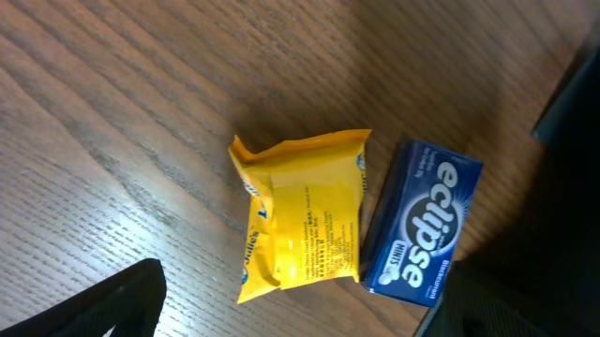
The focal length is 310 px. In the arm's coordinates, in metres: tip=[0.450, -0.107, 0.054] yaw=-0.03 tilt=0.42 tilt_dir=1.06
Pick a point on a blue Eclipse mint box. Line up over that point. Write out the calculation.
Blue Eclipse mint box: at (426, 197)
Going straight down, the gripper lands at: (285, 246)
Gap right in the picture ≈ 0.068 m
Gap up in the picture ≈ 0.017 m
Picture right, in the arm's axes = (cos(yaw), sin(yaw)) = (cos(-0.03), sin(-0.03)) = (1.000, -0.030)
Picture up, in the arm's axes = (-sin(yaw), cos(yaw)) = (0.030, 1.000)
Move = gap right × picture right + gap up × picture up = 0.068 × (1.000, -0.030) + 0.017 × (0.030, 1.000) = (0.069, 0.015) m
New position = tip + move = (0.450, -0.107) + (0.069, 0.015) = (0.519, -0.092) m
Distance to move = √(0.069² + 0.015²) = 0.071 m
Lined up before the move (within 0.02 m)? 0.071 ≥ 0.02, so no
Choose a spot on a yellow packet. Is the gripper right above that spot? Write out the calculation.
Yellow packet: at (303, 177)
Going straight down, the gripper lands at: (285, 246)
Gap right in the picture ≈ 0.007 m
Gap up in the picture ≈ 0.027 m
Picture right, in the arm's axes = (cos(yaw), sin(yaw)) = (cos(-0.03), sin(-0.03)) = (1.000, -0.030)
Picture up, in the arm's axes = (-sin(yaw), cos(yaw)) = (0.030, 1.000)
Move = gap right × picture right + gap up × picture up = 0.007 × (1.000, -0.030) + 0.027 × (0.030, 1.000) = (0.008, 0.027) m
New position = tip + move = (0.450, -0.107) + (0.008, 0.027) = (0.458, -0.080) m
Distance to move = √(0.008² + 0.027²) = 0.028 m
Lined up (within 0.02 m)? 0.028 ≥ 0.02, so no
